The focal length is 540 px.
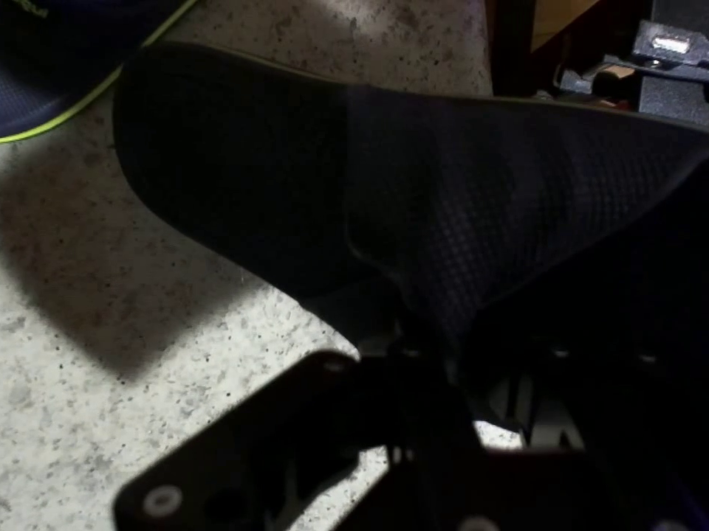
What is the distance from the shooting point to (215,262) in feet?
1.074

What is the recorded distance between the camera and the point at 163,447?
0.348 m

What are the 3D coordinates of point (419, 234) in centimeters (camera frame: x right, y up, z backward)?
(1.7, 0.8, -14.5)

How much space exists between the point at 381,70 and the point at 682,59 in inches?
6.04

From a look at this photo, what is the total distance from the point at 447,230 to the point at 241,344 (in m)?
0.223

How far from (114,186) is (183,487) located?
10.97 inches

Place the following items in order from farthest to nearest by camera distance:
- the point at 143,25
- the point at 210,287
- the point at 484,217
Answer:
1. the point at 210,287
2. the point at 143,25
3. the point at 484,217

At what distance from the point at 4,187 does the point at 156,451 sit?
190 mm

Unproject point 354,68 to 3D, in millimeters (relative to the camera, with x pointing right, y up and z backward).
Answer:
(0, 111, -306)

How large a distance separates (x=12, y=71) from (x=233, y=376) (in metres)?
0.205

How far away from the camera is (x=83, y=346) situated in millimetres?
339

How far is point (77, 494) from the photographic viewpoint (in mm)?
355

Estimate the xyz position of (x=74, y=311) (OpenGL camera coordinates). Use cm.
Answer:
(-17.6, -2.9, -33.5)

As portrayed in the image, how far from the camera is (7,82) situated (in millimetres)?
269

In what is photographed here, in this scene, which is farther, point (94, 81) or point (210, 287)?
point (210, 287)

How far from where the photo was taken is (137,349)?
1.109ft

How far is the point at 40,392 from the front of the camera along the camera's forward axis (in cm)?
34.4

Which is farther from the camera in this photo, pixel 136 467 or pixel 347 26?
pixel 136 467

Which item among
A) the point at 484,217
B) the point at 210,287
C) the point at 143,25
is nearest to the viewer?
the point at 484,217

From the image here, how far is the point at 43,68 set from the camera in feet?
0.880

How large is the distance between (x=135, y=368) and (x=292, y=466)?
0.881 ft

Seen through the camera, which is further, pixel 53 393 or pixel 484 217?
pixel 53 393

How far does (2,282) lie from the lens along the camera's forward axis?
334 millimetres
